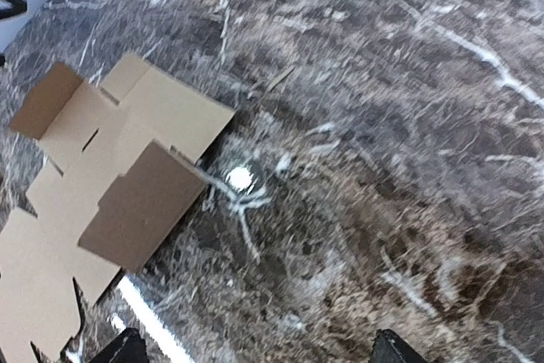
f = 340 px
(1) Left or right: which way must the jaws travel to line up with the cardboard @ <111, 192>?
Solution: Left
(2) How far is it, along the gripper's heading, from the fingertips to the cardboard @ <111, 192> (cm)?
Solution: 13.7 cm
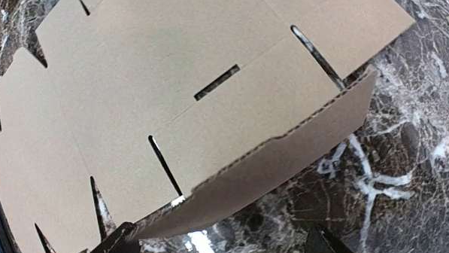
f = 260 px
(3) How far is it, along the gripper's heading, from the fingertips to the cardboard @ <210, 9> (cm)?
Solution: 9.6 cm
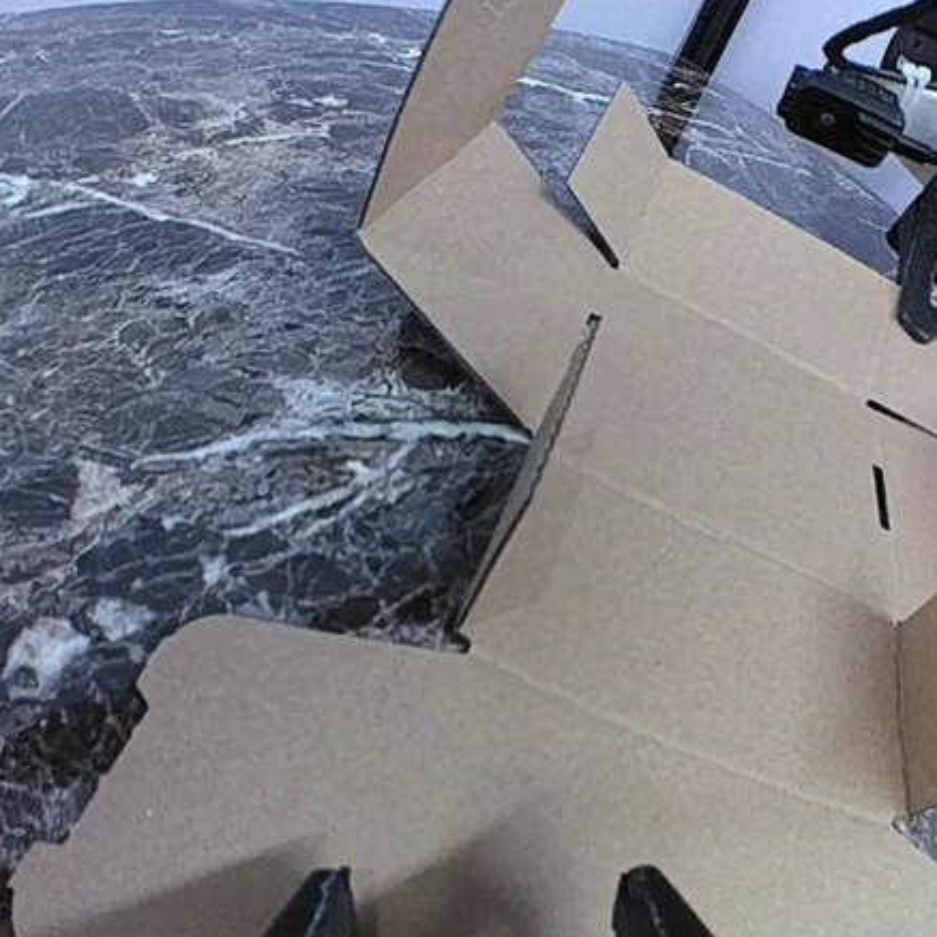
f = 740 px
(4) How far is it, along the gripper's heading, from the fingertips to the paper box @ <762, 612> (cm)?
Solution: 7.7 cm
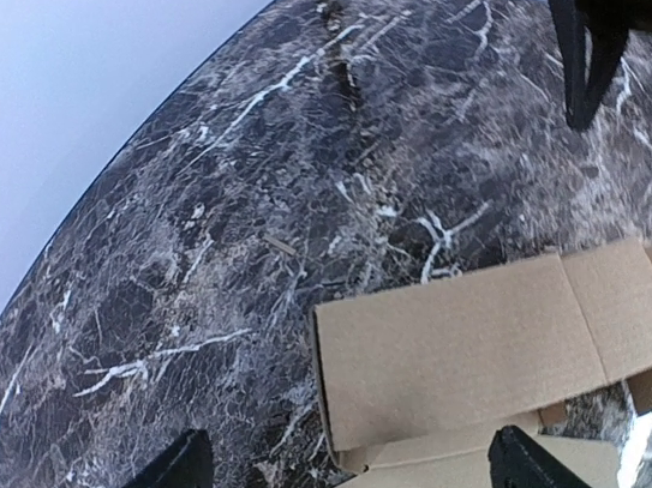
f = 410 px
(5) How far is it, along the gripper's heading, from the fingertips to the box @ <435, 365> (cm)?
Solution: 4.8 cm
